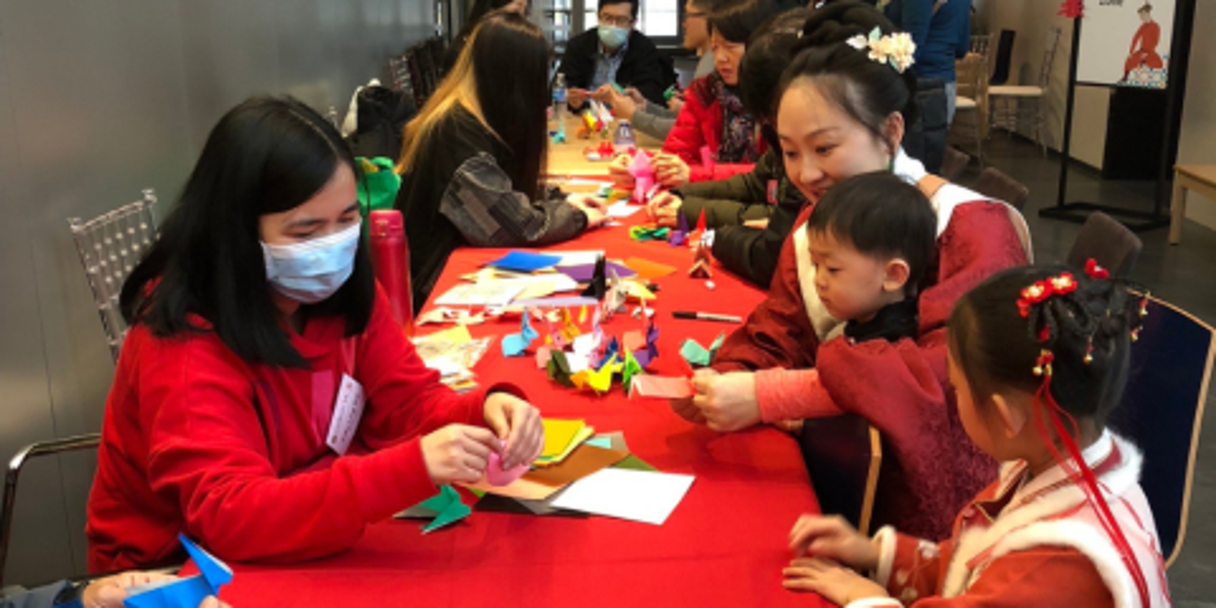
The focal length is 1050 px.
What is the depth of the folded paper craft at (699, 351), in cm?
213.9
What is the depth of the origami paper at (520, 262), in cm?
293.8
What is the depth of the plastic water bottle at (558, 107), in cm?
620.7
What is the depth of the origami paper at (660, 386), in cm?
179.8
